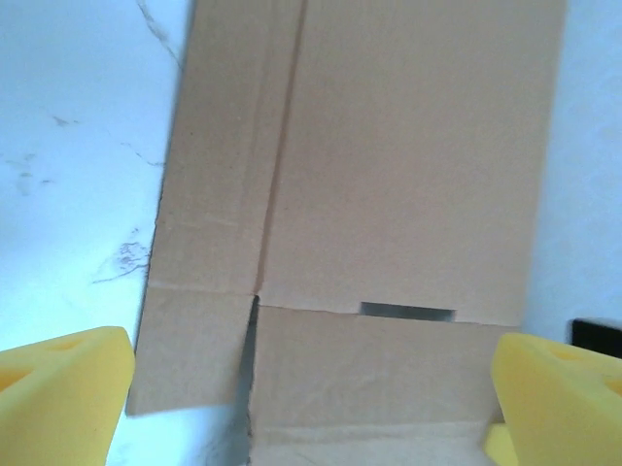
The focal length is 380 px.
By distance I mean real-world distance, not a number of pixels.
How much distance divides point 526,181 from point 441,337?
11.0 cm

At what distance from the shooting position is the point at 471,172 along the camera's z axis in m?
0.21

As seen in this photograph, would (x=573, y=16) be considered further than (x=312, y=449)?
Yes

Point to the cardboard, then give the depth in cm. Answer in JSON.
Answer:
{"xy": [389, 174], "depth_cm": 19.6}

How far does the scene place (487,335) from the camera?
0.705 feet

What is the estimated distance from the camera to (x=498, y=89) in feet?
0.70

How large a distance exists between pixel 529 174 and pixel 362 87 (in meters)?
0.12

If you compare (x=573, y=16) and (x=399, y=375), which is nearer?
(x=399, y=375)

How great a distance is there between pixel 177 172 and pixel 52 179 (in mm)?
42

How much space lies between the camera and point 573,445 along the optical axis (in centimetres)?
6.7

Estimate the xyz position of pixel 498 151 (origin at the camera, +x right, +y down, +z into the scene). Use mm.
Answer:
(108, -46, 217)

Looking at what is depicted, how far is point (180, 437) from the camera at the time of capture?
16.1 cm

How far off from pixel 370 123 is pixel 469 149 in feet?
0.20

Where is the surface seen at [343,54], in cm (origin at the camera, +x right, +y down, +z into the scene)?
(1.6, -8.4, 18.0)

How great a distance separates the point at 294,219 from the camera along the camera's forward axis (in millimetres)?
174

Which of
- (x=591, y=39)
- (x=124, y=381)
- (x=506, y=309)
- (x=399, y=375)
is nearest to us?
(x=124, y=381)

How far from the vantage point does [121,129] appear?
0.13 metres

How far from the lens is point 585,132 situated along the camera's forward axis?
0.53 m
